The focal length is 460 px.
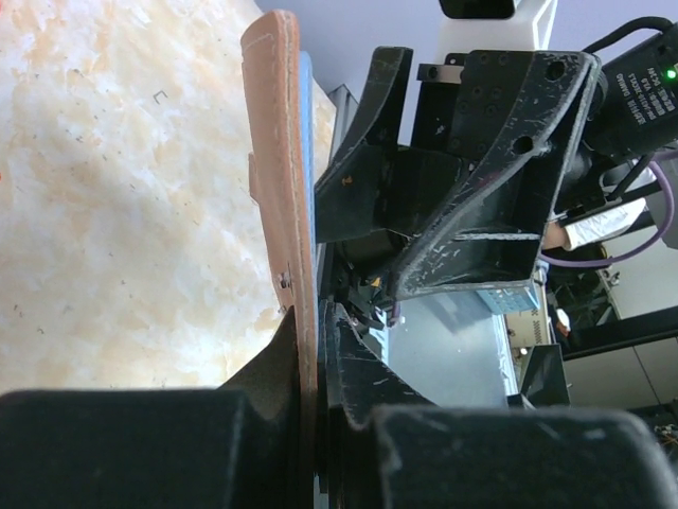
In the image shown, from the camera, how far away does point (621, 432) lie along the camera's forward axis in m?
0.034

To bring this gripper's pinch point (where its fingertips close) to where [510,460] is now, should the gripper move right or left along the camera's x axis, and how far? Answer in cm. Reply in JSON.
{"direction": "right", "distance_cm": 1.9}

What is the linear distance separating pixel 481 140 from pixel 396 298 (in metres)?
0.101

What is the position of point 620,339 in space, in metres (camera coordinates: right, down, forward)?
(2.404, 0.730, 4.004)

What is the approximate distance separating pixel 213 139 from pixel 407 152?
0.636 ft

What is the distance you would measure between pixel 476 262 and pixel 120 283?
196 mm

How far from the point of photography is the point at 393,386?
8.5cm

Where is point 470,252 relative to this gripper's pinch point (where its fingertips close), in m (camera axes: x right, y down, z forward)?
(0.065, -0.020, 0.056)

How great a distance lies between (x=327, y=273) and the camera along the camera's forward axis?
44.7cm

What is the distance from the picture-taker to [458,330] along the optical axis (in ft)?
2.349

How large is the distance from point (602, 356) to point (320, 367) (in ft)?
15.359

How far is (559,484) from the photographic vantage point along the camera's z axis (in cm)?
3.1

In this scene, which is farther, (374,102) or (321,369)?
(374,102)

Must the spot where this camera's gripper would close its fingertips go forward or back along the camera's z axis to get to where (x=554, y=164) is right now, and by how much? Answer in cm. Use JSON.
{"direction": "forward", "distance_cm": 5.3}

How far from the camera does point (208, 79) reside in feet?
1.333

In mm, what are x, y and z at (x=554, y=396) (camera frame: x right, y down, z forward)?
(1276, 839, 2762)

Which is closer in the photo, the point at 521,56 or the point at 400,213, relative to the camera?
the point at 521,56

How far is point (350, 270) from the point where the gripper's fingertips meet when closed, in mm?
320

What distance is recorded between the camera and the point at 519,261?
0.216m

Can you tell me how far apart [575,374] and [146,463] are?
481.0cm

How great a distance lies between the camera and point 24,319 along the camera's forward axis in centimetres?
21.0

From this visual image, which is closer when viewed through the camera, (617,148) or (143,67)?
(617,148)

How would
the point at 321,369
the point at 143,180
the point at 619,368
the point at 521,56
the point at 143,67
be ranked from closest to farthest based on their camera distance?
the point at 321,369 → the point at 521,56 → the point at 143,180 → the point at 143,67 → the point at 619,368

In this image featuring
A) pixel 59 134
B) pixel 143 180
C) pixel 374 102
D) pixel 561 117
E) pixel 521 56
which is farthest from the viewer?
pixel 143 180

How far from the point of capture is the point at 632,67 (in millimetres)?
244

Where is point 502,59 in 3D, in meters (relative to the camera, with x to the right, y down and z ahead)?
(0.076, -0.091, 0.217)

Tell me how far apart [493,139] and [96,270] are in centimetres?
22.2
